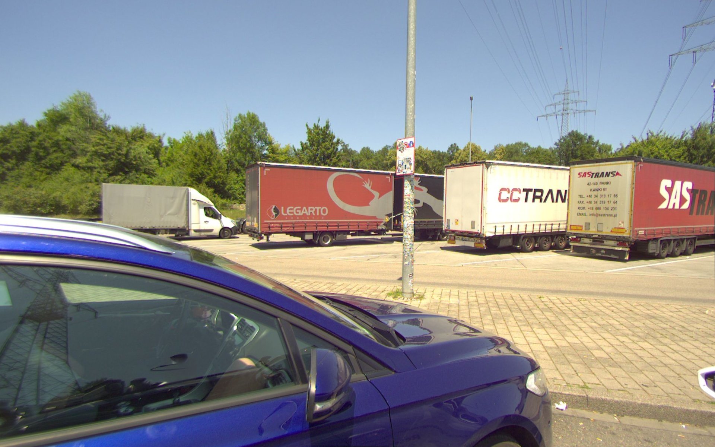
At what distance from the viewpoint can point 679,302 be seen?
20.7ft

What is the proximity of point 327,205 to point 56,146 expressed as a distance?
1648 inches

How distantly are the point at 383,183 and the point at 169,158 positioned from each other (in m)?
33.4

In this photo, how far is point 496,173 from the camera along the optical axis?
636 inches

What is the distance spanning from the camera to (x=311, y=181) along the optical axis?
1861cm

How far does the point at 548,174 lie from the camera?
1803 centimetres

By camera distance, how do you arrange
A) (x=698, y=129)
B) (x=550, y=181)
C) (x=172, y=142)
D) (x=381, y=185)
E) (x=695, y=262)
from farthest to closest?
(x=172, y=142), (x=698, y=129), (x=381, y=185), (x=550, y=181), (x=695, y=262)

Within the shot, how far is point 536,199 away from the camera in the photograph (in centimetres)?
1767

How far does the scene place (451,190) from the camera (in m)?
17.4

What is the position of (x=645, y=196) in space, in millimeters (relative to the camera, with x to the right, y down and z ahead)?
(11544, -1138, 14856)

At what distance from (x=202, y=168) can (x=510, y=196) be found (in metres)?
30.3

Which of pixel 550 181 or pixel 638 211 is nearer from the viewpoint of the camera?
pixel 638 211

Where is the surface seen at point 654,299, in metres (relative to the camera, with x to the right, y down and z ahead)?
(5.75, 1.37, 7.15)

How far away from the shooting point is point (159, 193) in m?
21.4

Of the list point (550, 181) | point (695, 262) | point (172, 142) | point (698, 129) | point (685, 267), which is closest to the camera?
point (685, 267)

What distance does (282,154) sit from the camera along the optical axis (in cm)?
4282

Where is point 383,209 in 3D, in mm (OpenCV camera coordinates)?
(1284, -893, 20838)

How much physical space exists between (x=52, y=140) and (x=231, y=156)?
2117cm

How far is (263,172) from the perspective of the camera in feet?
56.8

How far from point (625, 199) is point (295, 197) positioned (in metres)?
14.0

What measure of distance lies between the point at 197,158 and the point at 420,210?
25.4 metres

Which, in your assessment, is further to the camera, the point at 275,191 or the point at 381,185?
the point at 381,185

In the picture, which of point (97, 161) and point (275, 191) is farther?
point (97, 161)
